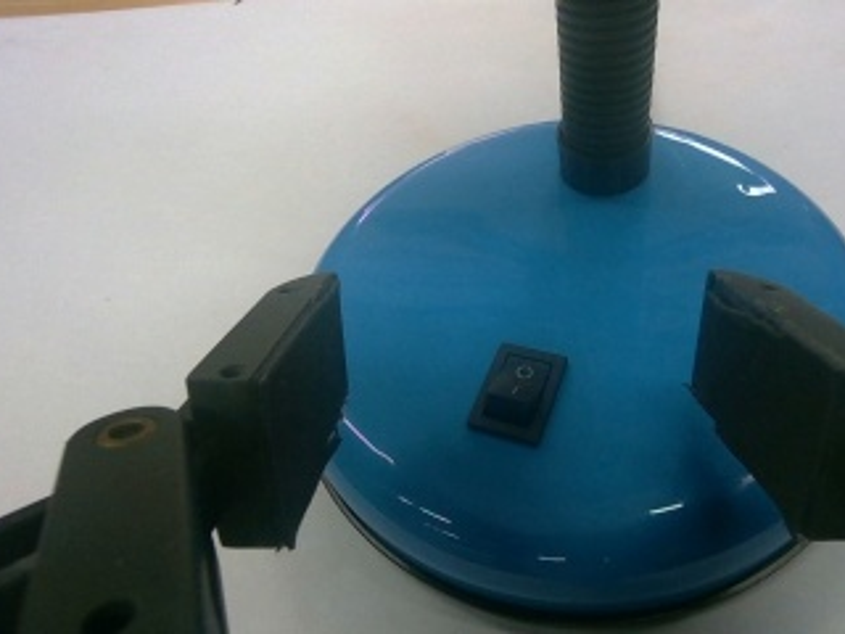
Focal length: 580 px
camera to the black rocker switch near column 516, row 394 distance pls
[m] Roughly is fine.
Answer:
The depth is 0.12 m.
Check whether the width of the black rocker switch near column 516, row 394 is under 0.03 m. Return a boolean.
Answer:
true
